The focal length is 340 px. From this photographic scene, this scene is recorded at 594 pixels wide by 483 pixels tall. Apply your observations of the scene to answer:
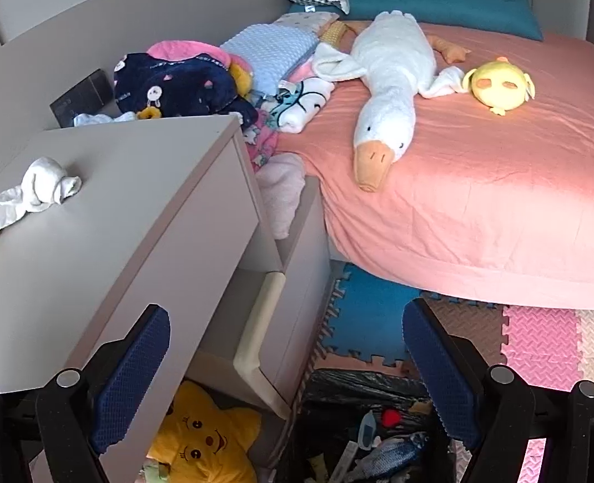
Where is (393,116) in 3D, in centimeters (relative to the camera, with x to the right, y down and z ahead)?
(21.5, -27.1, 69.3)

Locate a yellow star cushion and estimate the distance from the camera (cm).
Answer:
(203,443), 71.8 cm

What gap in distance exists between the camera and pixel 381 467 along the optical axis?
0.665 m

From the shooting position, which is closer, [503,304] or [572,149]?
[572,149]

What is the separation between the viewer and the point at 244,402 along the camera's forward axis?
86.8cm

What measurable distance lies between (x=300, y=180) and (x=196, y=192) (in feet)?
1.390

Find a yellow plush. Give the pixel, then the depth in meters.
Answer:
(499, 84), 0.765 meters

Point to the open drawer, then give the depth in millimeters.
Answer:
(263, 332), 565 millimeters

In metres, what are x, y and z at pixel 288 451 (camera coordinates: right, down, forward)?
(-0.014, 0.426, 0.597)

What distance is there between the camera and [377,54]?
33.86 inches

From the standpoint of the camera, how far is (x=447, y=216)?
29.12 inches

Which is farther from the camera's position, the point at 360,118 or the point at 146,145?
the point at 360,118

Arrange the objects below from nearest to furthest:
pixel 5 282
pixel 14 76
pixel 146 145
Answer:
pixel 5 282 → pixel 146 145 → pixel 14 76

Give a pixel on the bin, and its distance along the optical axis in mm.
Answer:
(353, 384), 684 mm

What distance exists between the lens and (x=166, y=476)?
65.6 cm

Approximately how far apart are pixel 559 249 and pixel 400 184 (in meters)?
0.463

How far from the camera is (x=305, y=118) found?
823 mm

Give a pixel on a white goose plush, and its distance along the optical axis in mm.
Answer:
[386,87], 781 mm

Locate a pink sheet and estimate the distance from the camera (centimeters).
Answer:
(536, 187), 63.4 centimeters

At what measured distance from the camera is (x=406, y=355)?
35.68 inches

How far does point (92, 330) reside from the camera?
0.231 meters

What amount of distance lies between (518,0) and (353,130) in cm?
155.2

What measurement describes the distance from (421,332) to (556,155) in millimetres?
876
